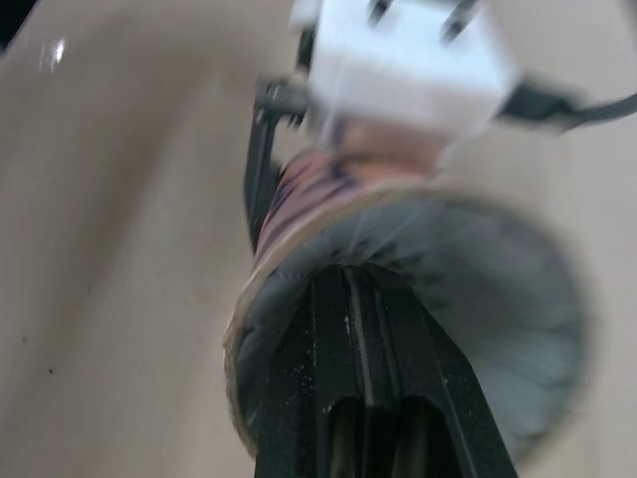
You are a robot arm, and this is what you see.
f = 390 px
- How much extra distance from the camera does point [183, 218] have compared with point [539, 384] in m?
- 0.12 m
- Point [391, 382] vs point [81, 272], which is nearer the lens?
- point [391, 382]
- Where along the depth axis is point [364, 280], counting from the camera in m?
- 0.08 m
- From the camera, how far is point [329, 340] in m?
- 0.06 m
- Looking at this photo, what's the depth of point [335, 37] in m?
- 0.08 m
